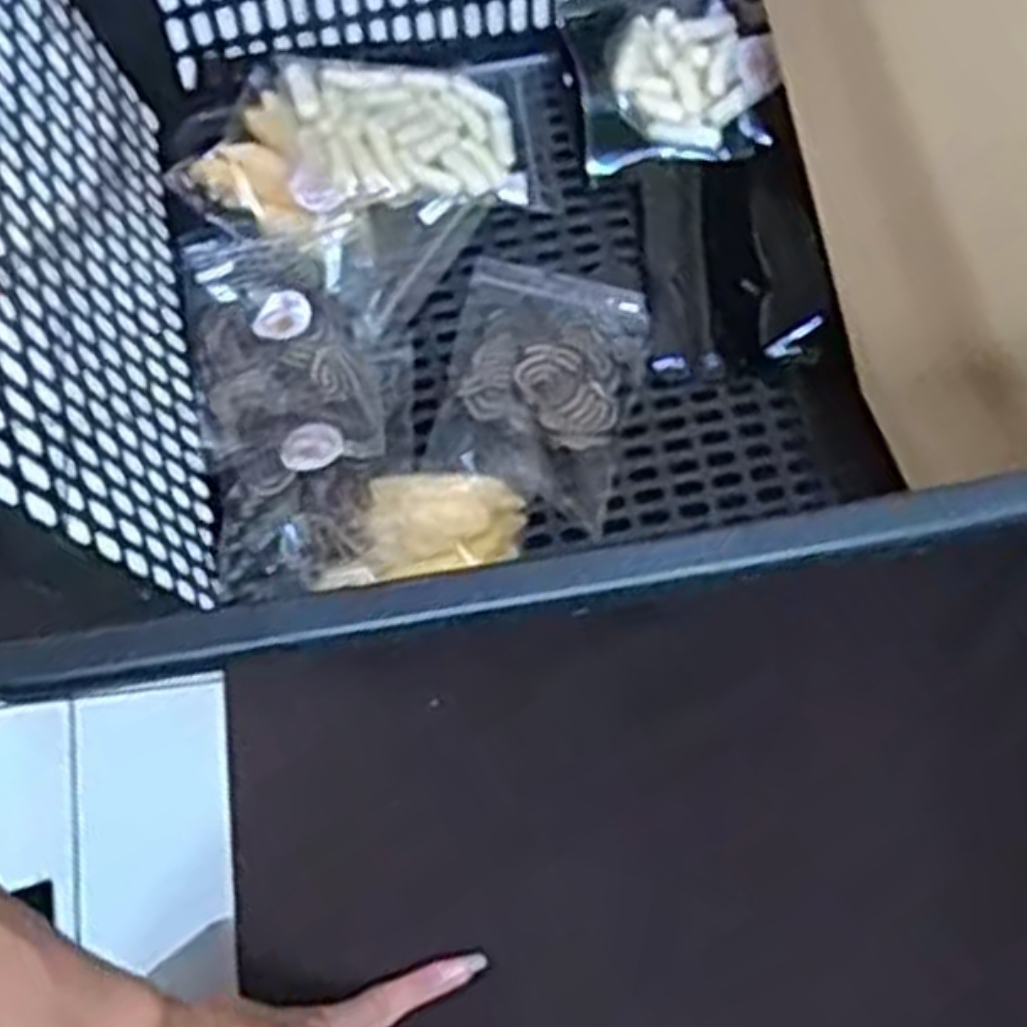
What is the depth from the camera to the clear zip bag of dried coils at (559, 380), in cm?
67.9
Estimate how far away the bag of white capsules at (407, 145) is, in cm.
72.2
